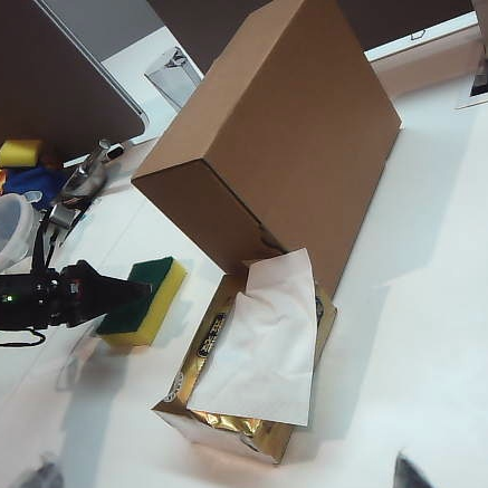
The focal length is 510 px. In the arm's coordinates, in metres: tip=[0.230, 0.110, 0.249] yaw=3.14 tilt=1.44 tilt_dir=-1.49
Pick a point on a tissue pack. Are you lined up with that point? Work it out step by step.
Tissue pack: pixel (250, 370)
Going straight down, the gripper lands: below the image
Gap right in the image ≈ -0.114 m
Gap up in the image ≈ 0.177 m
Image right, in the arm's axes = (cos(yaw), sin(yaw)) = (cos(3.14), sin(3.14)) = (-1.000, 0.002)
Image up, in the arm's axes = (-sin(yaw), cos(yaw)) = (-0.002, -1.000)
Move = gap right × image right + gap up × image up = -0.114 × (-1.000, 0.002) + 0.177 × (-0.002, -1.000) = (0.114, -0.177) m
Target = tip + move = (0.230, 0.110) + (0.114, -0.177) = (0.344, -0.067) m
Length of the move = √(0.114² + (-0.177)²) = 0.211 m
Lined up (within 0.02 m)? 0.211 ≥ 0.02, so no
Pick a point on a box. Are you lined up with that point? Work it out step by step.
Box: pixel (271, 134)
Going straight down, the gripper lands: below the image
Gap right in the image ≈ -0.045 m
Gap up in the image ≈ 0.310 m
Image right, in the arm's axes = (cos(yaw), sin(yaw)) = (cos(3.14), sin(3.14)) = (-1.000, 0.002)
Image up, in the arm's axes = (-sin(yaw), cos(yaw)) = (-0.002, -1.000)
Move = gap right × image right + gap up × image up = -0.045 × (-1.000, 0.002) + 0.310 × (-0.002, -1.000) = (0.044, -0.310) m
Target = tip + move = (0.230, 0.110) + (0.044, -0.310) = (0.274, -0.200) m
Length of the move = √(0.044² + (-0.310)²) = 0.313 m
Lined up (within 0.02 m)? 0.313 ≥ 0.02, so no
